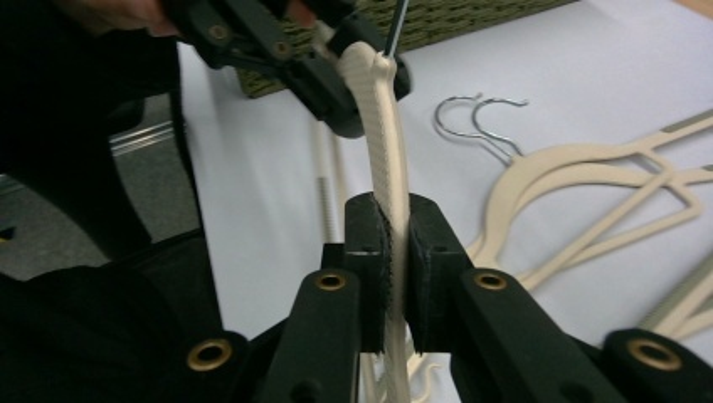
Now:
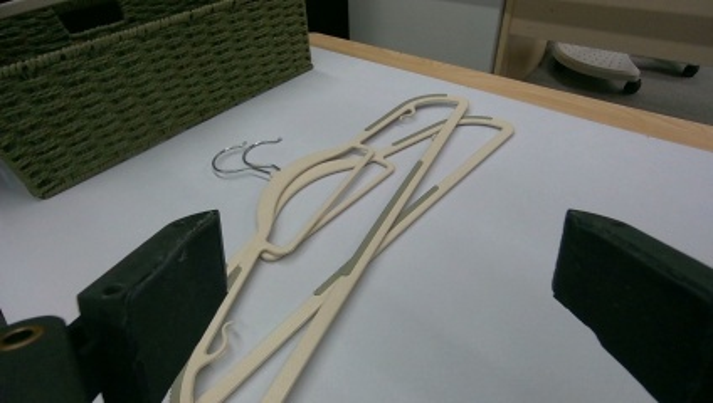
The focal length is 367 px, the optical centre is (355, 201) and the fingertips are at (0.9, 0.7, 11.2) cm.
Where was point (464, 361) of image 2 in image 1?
out of view
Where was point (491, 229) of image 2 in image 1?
out of view
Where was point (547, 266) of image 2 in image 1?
out of view
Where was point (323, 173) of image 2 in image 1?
[585, 180]
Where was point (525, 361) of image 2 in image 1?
out of view
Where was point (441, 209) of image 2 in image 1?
out of view
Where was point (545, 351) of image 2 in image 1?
out of view
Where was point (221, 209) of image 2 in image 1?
[438, 187]
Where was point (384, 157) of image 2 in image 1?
[685, 184]
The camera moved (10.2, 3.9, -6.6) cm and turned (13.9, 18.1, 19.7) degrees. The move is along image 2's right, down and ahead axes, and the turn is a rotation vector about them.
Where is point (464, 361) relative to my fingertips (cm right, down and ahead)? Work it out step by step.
Match in image 1: out of view, so can't triangulate
Depth ≈ 21.4 cm
Right of the camera ≈ 6.4 cm
Down from the camera ≈ 9.5 cm
Offset = (right, down, depth) − fingertips = (6.4, 9.5, 21.4) − (0.9, 0.7, 11.2) = (5.5, 8.8, 10.2) cm
Between the fingers? no
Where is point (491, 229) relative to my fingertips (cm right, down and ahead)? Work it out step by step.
Match in image 1: out of view, so can't triangulate
Depth ≈ 28.8 cm
Right of the camera = (x − centre x) × depth / focal length = (491 − 355) × 28.8 / 367 = 10.7 cm
Down from the camera = (y − centre y) × depth / focal length = (229 − 201) × 28.8 / 367 = 2.2 cm
Offset = (right, down, depth) − fingertips = (10.7, 2.2, 28.8) − (0.9, 0.7, 11.2) = (9.8, 1.5, 17.6) cm
Between the fingers? no
